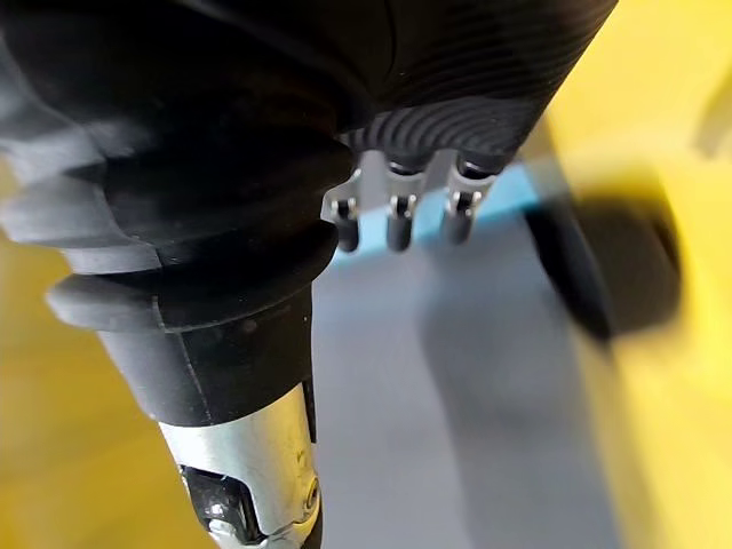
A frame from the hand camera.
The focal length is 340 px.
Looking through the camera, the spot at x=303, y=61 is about 5.0 cm away.
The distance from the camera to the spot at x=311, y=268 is 6.6 cm.
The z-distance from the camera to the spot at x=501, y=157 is 11.7 cm.
